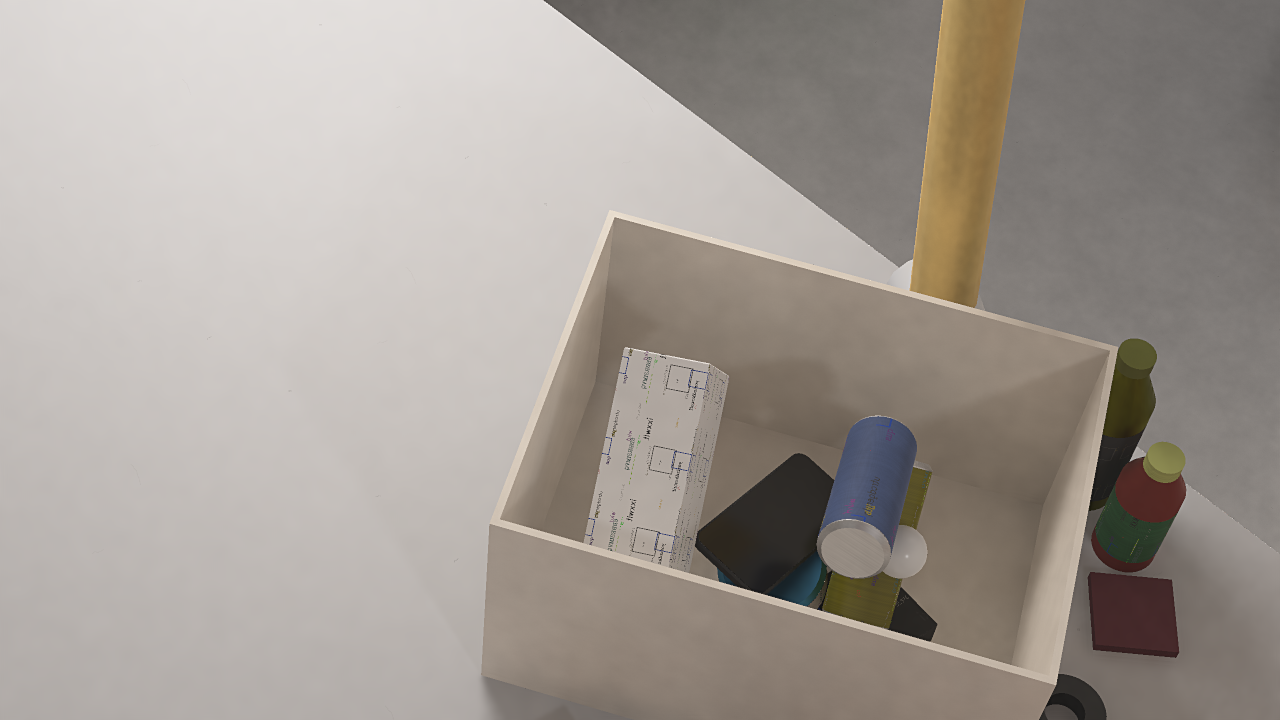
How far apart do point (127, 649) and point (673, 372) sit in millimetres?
477

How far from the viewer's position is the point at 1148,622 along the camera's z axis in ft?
5.763

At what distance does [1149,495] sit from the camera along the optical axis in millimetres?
1716

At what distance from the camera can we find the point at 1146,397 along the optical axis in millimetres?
1719

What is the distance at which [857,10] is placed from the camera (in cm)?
308.8

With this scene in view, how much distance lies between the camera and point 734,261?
5.534ft

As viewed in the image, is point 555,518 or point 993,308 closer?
point 555,518

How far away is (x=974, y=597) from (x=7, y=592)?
30.00 inches

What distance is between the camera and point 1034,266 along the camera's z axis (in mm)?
2836

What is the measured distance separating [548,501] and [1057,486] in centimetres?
40.8

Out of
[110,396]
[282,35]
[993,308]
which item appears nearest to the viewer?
[110,396]

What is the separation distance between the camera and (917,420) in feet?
5.837

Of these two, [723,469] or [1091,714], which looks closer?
[1091,714]

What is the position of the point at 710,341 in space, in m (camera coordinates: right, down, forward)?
(0.057, -0.015, 1.773)

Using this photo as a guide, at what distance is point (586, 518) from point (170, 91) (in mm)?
591

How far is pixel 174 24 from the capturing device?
206.7 cm

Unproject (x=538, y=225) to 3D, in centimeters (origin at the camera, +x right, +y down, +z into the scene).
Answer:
(-9.1, -12.0, 195.9)
